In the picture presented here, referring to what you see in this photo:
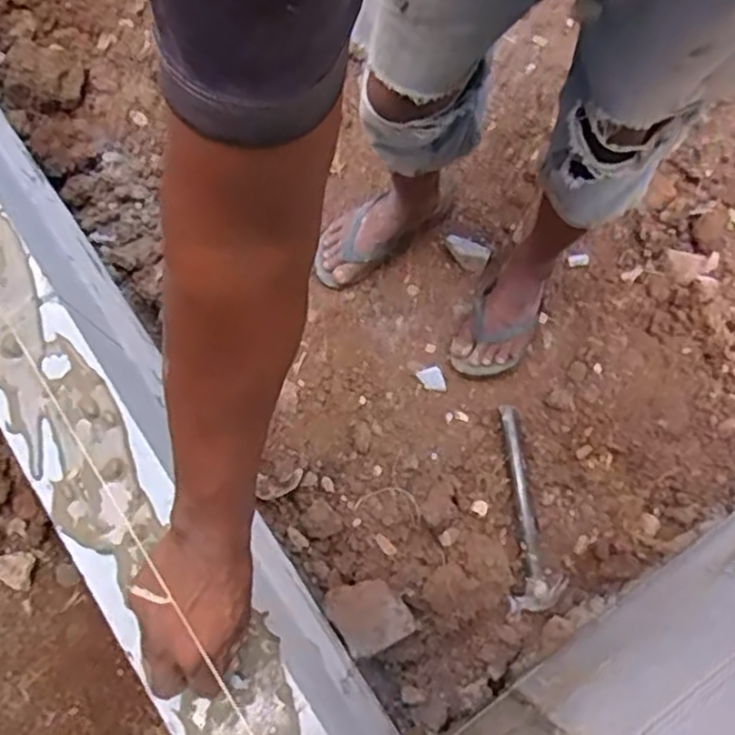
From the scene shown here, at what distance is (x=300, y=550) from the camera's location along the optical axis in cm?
110.3

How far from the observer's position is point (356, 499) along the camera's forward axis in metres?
1.131

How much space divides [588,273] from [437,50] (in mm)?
634

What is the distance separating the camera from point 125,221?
123.8 cm

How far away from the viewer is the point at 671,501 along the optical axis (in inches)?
44.99

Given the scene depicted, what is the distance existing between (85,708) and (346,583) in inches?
16.22

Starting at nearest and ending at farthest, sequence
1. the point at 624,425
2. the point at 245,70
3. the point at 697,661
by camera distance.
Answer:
the point at 245,70
the point at 697,661
the point at 624,425

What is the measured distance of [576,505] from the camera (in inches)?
44.88

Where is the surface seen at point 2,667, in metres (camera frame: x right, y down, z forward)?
(-0.531, 0.436, 1.035)

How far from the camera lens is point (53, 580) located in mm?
1101

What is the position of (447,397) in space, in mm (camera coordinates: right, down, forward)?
(128, 49, 1144)

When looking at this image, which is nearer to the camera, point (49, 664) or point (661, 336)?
point (49, 664)

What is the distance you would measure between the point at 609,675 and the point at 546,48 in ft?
3.325

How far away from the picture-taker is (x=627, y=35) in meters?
0.658

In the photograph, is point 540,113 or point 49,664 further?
point 540,113

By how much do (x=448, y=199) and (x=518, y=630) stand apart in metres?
0.712

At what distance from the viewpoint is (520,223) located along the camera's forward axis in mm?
1233

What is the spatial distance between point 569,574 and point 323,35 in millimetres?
1007

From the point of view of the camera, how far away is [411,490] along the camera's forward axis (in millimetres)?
1113

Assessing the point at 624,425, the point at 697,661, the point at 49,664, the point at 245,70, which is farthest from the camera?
the point at 624,425

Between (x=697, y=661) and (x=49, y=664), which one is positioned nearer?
(x=697, y=661)

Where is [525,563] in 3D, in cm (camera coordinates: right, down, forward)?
(24.2, 30.0, 109.2)

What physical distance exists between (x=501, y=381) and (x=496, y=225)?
0.921 feet
